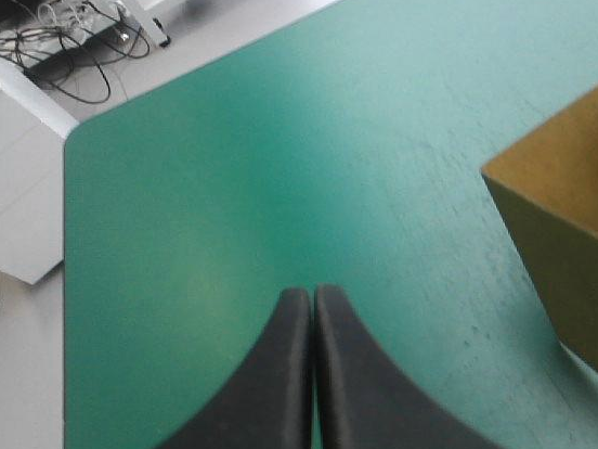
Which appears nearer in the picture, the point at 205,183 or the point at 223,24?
the point at 205,183

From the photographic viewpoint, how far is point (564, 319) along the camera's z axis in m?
0.367

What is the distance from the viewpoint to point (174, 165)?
0.627 m

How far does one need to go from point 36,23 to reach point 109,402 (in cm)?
274.2

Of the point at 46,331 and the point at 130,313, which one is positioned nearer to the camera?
the point at 130,313

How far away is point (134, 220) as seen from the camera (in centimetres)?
60.7

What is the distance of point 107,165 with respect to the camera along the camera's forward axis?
2.188 ft

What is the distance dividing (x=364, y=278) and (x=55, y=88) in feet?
7.754

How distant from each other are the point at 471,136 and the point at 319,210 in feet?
0.540

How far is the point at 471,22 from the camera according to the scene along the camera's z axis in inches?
22.67

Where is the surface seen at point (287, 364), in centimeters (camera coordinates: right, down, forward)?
(-0.2, 2.2, 8.6)

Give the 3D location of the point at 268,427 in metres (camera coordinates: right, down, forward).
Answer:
(-0.004, 0.025, 0.069)

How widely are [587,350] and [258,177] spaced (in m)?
0.343

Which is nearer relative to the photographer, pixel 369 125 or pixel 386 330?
pixel 386 330

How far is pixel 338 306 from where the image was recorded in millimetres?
106

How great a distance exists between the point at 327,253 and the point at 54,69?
2.432 metres

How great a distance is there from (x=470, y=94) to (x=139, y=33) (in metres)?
2.210

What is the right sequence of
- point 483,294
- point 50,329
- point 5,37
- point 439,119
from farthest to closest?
1. point 5,37
2. point 50,329
3. point 439,119
4. point 483,294

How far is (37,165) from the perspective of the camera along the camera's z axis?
63.47 inches

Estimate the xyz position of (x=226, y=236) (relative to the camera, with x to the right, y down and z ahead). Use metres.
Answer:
(-0.074, 0.013, 0.554)

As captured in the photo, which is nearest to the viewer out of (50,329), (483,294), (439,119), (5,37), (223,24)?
(483,294)

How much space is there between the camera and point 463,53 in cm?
56.0

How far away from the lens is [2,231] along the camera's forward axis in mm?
1701
